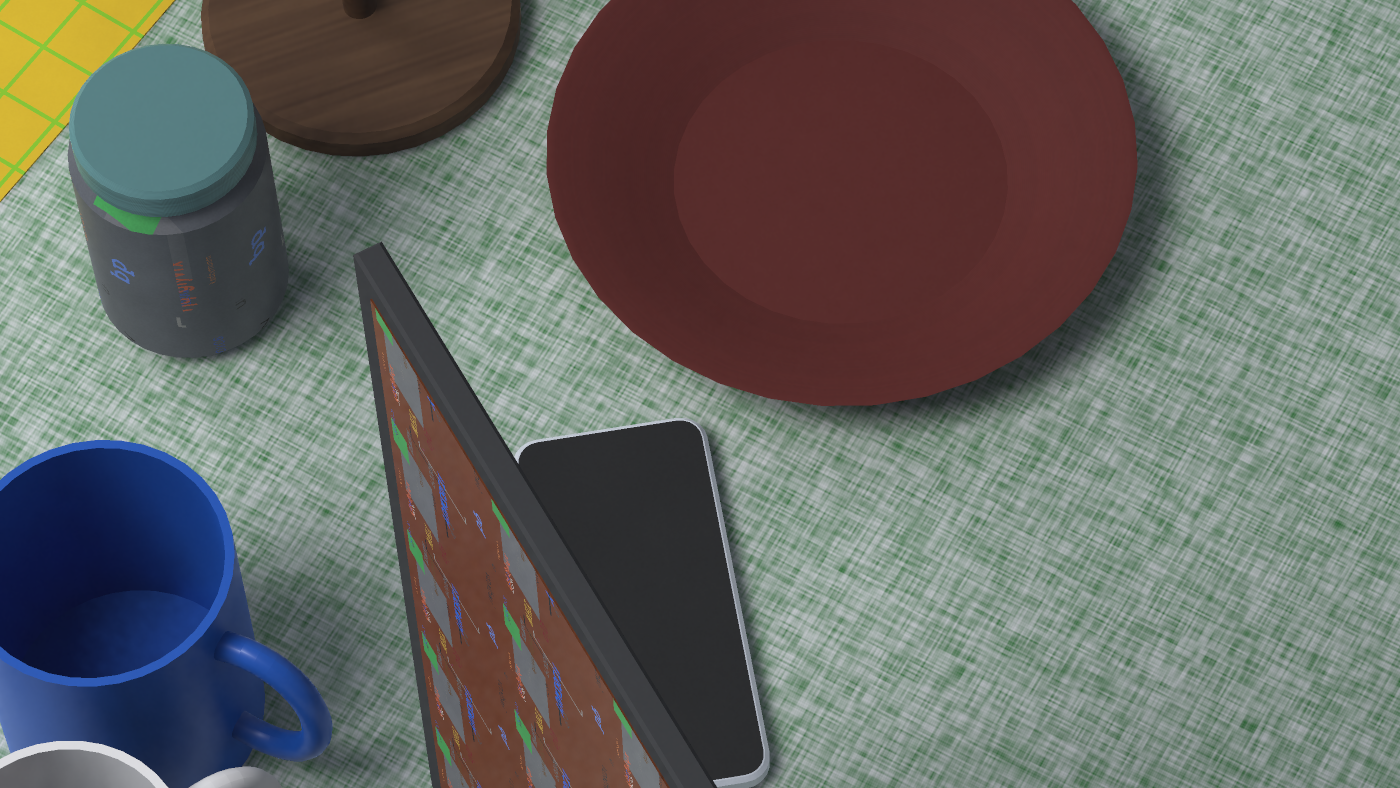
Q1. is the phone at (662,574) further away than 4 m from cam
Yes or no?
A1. no

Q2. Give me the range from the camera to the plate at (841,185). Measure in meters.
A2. 1.70 m

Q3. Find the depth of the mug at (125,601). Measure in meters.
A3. 1.62 m

